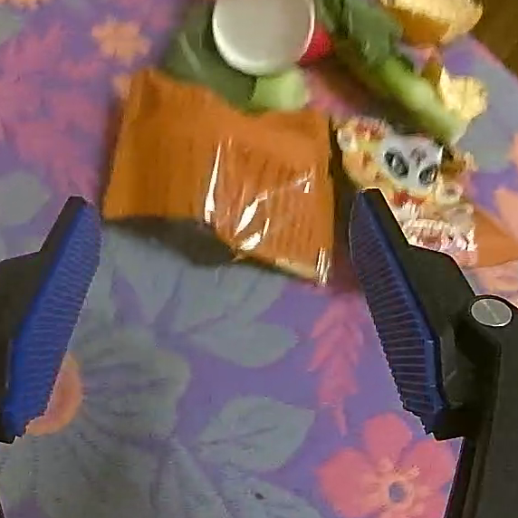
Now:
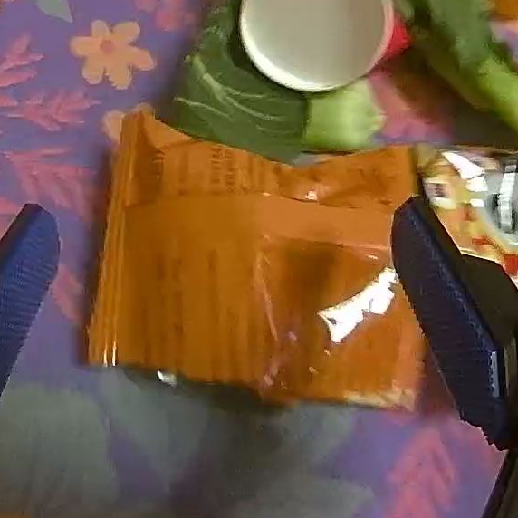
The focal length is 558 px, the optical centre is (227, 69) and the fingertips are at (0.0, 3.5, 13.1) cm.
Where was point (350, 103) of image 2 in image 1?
[287, 85]
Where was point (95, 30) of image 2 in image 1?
[108, 23]
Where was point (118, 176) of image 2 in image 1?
[127, 107]
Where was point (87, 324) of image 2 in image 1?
[102, 198]
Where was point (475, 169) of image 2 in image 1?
[375, 131]
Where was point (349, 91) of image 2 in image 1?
[286, 77]
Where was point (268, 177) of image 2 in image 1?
[227, 114]
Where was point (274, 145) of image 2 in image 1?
[231, 99]
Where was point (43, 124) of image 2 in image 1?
[72, 79]
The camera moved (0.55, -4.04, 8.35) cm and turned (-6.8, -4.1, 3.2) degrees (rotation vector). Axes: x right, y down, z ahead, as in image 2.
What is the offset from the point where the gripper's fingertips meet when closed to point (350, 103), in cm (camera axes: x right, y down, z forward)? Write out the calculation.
Same point in image 1: (287, 85)
Lens distortion: small
Corrected for the turn = (287, 85) rotated by (6.8, 4.1, -3.2) degrees = (327, 14)
Shift in y = 14 − 103 = -89 px
Pixels from centre = 14 − 69 = -55 px
Depth = (focal length × move down − pixels from centre × move ahead) ÷ shift = (558 × (-4.04) − (-55) × 8.35) ÷ (-89) = (-2254.32 − (-459.25)) ÷ (-89) = -1795.07 ÷ (-89) = 20.2 cm
Right of the camera = (x − centre x) × depth ÷ focal length = (350 − 227) × 20.2 ÷ 558 = 4.5 cm
Down from the camera = (y − centre y) × depth ÷ focal length = (103 − 69) × 20.2 ÷ 558 = 1.2 cm
From the fingertips = (right, down, depth) − fingertips = (4.5, 1.2, 20.2) − (0.0, 3.5, 13.1) = (4.5, -2.3, 7.1) cm
Is that point where the fingertips would close? no
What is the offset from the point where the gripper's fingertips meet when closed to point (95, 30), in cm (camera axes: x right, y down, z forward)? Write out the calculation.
Same point in image 1: (108, 23)
Lens distortion: small
Corrected for the turn = (108, 23) rotated by (6.8, 4.1, -3.2) degrees = (143, -38)
Shift in y = -38 − 30 = -68 px
Pixels from centre = -38 − 69 = -107 px
Depth = (focal length × move down − pixels from centre × move ahead) ÷ shift = (558 × (-4.04) − (-107) × 8.35) ÷ (-68) = (-2254.32 − (-893.45)) ÷ (-68) = -1360.87 ÷ (-68) = 20.0 cm
Right of the camera = (x − centre x) × depth ÷ focal length = (95 − 227) × 20.0 ÷ 558 = -4.7 cm
Down from the camera = (y − centre y) × depth ÷ focal length = (30 − 69) × 20.0 ÷ 558 = -1.4 cm
From the fingertips = (right, down, depth) − fingertips = (-4.7, -1.4, 20.0) − (0.0, 3.5, 13.1) = (-4.7, -4.9, 6.9) cm
Is that point where the fingertips would close? no
